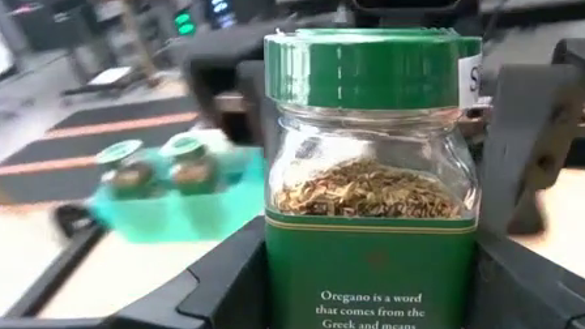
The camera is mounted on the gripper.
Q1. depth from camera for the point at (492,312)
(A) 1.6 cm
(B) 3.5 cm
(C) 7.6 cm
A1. C

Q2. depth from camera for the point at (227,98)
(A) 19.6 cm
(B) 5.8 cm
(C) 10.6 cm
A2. A

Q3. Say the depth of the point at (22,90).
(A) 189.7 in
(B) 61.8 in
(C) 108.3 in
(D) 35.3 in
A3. A

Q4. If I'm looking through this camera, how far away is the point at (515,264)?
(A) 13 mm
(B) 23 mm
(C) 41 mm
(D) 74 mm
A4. D

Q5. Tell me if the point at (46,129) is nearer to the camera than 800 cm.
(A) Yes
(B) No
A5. A

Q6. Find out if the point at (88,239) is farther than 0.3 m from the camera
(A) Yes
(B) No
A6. A

